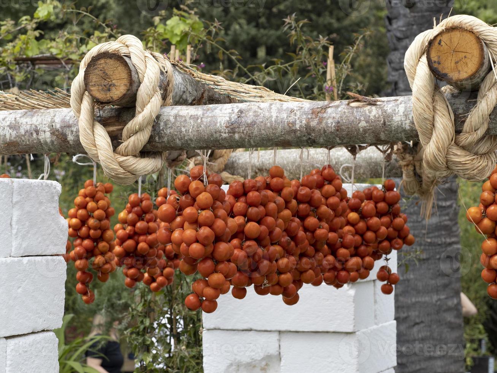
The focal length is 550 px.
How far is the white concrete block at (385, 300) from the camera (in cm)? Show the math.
Edge pixels: (377, 280), (378, 324)
Actual size ≈ 25.2 cm
Size in the image = sqrt((378 - 377)^2 + (324 - 280)^2) = 44 px
Distance = focal length * actual size / size in the image = 550 * 25.2 / 44 = 315.0 cm
